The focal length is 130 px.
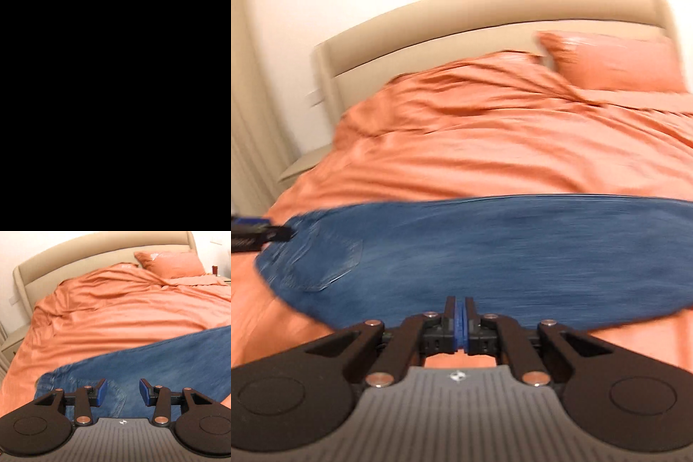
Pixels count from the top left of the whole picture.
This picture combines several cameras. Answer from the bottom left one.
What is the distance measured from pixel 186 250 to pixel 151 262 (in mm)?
578

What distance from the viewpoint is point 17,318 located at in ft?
3.83

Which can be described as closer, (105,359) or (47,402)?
(47,402)

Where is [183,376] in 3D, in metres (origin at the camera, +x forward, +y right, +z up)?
(0.300, 0.172, -0.074)

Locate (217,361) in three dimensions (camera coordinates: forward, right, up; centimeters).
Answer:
(29.5, 29.1, -4.2)

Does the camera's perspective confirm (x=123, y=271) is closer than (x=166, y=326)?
No

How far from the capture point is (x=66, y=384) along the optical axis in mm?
331

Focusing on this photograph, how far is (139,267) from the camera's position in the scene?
102.7 cm

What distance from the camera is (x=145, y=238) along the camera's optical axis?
91.5 cm

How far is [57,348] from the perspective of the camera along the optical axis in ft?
1.61

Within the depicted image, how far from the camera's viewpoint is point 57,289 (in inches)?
33.69

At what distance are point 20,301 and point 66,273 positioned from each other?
606mm

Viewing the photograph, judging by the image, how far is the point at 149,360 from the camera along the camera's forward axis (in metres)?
0.37

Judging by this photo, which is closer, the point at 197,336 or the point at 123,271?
the point at 197,336

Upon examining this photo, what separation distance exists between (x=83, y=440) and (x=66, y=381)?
0.32 meters

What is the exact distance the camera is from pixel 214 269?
107.7 centimetres

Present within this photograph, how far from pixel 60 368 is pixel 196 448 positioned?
400mm

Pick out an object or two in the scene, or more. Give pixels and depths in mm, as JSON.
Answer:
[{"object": "back pocket", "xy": [117, 398], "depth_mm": 294}, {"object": "jeans", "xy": [184, 362], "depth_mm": 331}, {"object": "orange bed cover", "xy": [122, 311], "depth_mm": 641}]
